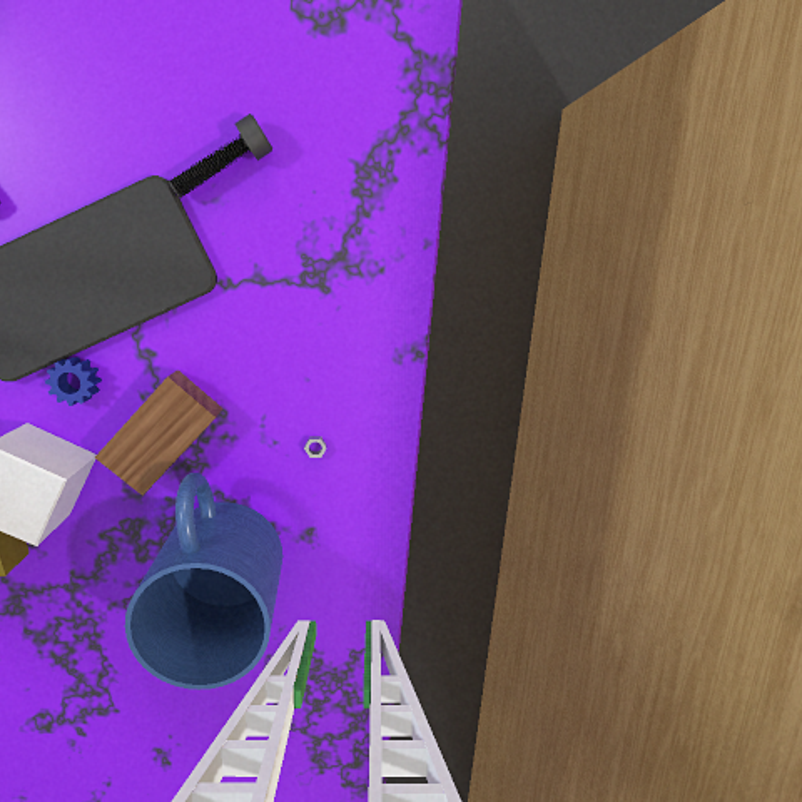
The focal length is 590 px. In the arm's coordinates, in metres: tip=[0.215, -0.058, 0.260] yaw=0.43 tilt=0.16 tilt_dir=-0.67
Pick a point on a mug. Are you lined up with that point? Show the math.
Mug: at (201, 605)
Where the gripper would land: (337, 406)
Error right in the picture ≈ -0.097 m
Error up in the picture ≈ -0.138 m
Picture right, in the arm's axes = (cos(yaw), sin(yaw)) = (cos(0.43), sin(0.43)) = (0.909, 0.417)
Picture up, in the arm's axes = (-sin(yaw), cos(yaw)) = (-0.417, 0.909)
Move = error right * picture right + error up * picture up = -0.097 * (0.909, 0.417) + (-0.138) * (-0.417, 0.909) = (-0.031, -0.166) m
Goal = tip + move = (0.215, -0.058) + (-0.031, -0.166) = (0.184, -0.224) m
Distance to move = sqrt((-0.031)^2 + (-0.166)^2) = 0.169 m
Lined up (within 0.02 m)? 0.169 >= 0.02, so no
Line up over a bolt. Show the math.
Bolt: at (224, 156)
Where the gripper would land: (337, 406)
Error right in the picture ≈ -0.061 m
Error up in the picture ≈ 0.152 m
Picture right, in the arm's axes = (cos(yaw), sin(yaw)) = (cos(0.43), sin(0.43)) = (0.909, 0.417)
Picture up, in the arm's axes = (-sin(yaw), cos(yaw)) = (-0.417, 0.909)
Move = error right * picture right + error up * picture up = -0.061 * (0.909, 0.417) + 0.152 * (-0.417, 0.909) = (-0.119, 0.113) m
Goal = tip + move = (0.215, -0.058) + (-0.119, 0.113) = (0.096, 0.055) m
Distance to move = sqrt((-0.119)^2 + 0.113^2) = 0.164 m
Lined up to begin with (within 0.02 m)? 0.164 >= 0.02, so no
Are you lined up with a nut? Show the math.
Nut: at (314, 453)
Where the gripper would land: (337, 406)
Error right in the picture ≈ -0.015 m
Error up in the picture ≈ -0.031 m
Picture right, in the arm's axes = (cos(yaw), sin(yaw)) = (cos(0.43), sin(0.43)) = (0.909, 0.417)
Picture up, in the arm's axes = (-sin(yaw), cos(yaw)) = (-0.417, 0.909)
Move = error right * picture right + error up * picture up = -0.015 * (0.909, 0.417) + (-0.031) * (-0.417, 0.909) = (-0.001, -0.034) m
Goal = tip + move = (0.215, -0.058) + (-0.001, -0.034) = (0.214, -0.092) m
Distance to move = sqrt((-0.001)^2 + (-0.034)^2) = 0.034 m
Lined up (within 0.02 m)? 0.034 >= 0.02, so no
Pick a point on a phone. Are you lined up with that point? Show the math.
Phone: at (81, 279)
Where the gripper would land: (337, 406)
Error right in the picture ≈ -0.153 m
Error up in the picture ≈ 0.084 m
Picture right, in the arm's axes = (cos(yaw), sin(yaw)) = (cos(0.43), sin(0.43)) = (0.909, 0.417)
Picture up, in the arm's axes = (-sin(yaw), cos(yaw)) = (-0.417, 0.909)
Move = error right * picture right + error up * picture up = -0.153 * (0.909, 0.417) + 0.084 * (-0.417, 0.909) = (-0.174, 0.013) m
Goal = tip + move = (0.215, -0.058) + (-0.174, 0.013) = (0.041, -0.045) m
Distance to move = sqrt((-0.174)^2 + 0.013^2) = 0.174 m
Lined up (within 0.02 m)? 0.174 >= 0.02, so no
